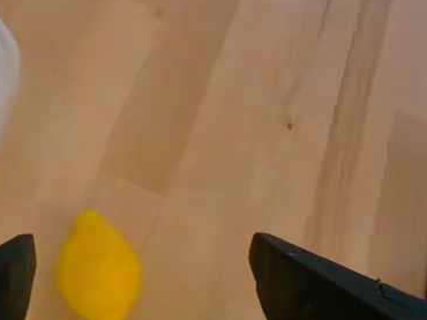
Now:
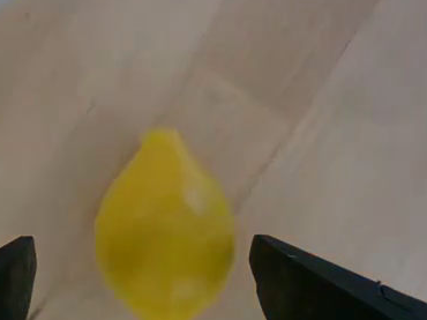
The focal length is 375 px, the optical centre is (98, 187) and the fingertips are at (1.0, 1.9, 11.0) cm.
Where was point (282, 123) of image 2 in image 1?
[157, 197]
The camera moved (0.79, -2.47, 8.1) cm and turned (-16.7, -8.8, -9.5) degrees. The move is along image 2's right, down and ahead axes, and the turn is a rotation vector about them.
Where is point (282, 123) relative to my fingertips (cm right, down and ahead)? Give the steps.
In image 1: (157, 197)
Lens distortion: small
Corrected for the turn = (157, 197) rotated by (16.7, 8.8, 9.5) degrees = (228, 99)
Disparity in x = 228 − 282 = -54 px
Pixels from centre = 228 − 98 = 130 px
Depth = (focal length × move right − pixels from centre × move ahead) / disparity = (375 × 0.79 − 130 × 8.1) / (-54) = (296.25 − 1053) / (-54) = -756.75 / (-54) = 14.0 cm
Right of the camera = (x − centre x) × depth / focal length = (282 − 98) × 14.0 / 375 = 6.9 cm
Down from the camera = (y − centre y) × depth / focal length = (123 − 187) × 14.0 / 375 = -2.4 cm
From the fingertips = (right, down, depth) − fingertips = (6.9, -2.4, 14.0) − (1.0, 1.9, 11.0) = (5.9, -4.3, 3.0) cm
Between the fingers? no
